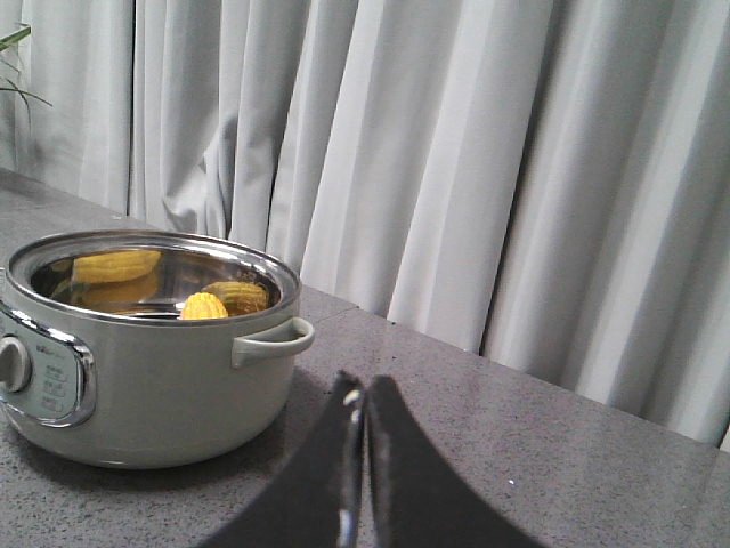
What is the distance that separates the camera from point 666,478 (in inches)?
22.39

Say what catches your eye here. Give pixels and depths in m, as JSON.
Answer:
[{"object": "open pot", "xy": [149, 378], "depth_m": 0.396}]

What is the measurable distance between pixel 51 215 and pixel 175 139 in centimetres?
28.0

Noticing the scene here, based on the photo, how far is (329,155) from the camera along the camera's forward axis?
34.51 inches

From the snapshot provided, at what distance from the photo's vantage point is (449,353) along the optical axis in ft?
2.54

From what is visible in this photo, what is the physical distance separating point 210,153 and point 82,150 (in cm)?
38.4

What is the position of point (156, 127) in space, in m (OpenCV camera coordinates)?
(-0.406, -0.258, 1.075)

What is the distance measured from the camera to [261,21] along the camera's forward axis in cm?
88.9

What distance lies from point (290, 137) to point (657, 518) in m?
0.74

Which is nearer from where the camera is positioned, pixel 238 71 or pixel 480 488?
pixel 480 488

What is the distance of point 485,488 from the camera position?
1.647 ft

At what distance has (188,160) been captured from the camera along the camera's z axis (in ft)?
3.55

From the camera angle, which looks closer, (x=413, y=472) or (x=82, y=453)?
(x=413, y=472)

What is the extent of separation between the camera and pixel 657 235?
2.174 ft

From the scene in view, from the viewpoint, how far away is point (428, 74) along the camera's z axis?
79.0cm

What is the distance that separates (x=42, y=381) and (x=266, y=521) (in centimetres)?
39.2

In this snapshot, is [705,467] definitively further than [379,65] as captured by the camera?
No

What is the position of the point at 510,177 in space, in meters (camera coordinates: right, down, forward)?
(0.187, -0.112, 0.741)
